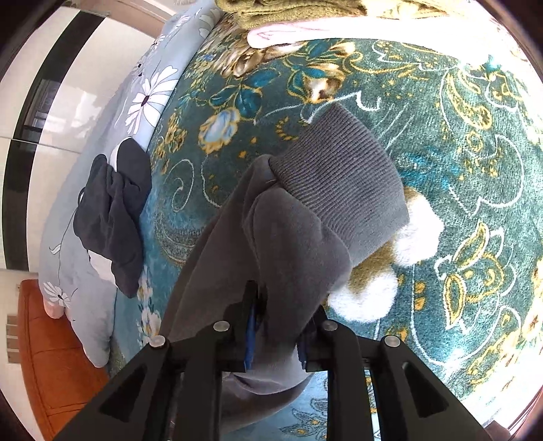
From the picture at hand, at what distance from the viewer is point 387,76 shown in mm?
130

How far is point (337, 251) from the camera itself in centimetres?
9.9

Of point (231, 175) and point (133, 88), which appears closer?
point (231, 175)

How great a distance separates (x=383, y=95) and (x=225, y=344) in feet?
0.700

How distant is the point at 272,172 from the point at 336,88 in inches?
5.22

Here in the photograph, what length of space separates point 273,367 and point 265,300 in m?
0.039

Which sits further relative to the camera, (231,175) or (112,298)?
(112,298)

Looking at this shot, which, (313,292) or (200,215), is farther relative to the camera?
(200,215)

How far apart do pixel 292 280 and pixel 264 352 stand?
4.2 centimetres

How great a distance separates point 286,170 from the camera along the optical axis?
11.0 cm

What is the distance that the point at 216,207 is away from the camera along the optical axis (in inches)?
9.37

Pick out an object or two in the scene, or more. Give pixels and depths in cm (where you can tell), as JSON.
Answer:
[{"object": "blanket", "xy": [458, 169]}, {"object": "grey garment", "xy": [282, 244], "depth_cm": 10.2}]

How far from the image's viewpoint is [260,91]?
215 millimetres

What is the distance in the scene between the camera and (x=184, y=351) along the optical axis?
66mm

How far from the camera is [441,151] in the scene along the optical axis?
111mm

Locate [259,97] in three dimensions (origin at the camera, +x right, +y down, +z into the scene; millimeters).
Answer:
(-15, -166, 214)

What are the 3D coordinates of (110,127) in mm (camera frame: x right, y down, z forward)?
(-766, -511, 679)

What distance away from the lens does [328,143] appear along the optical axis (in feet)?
0.324
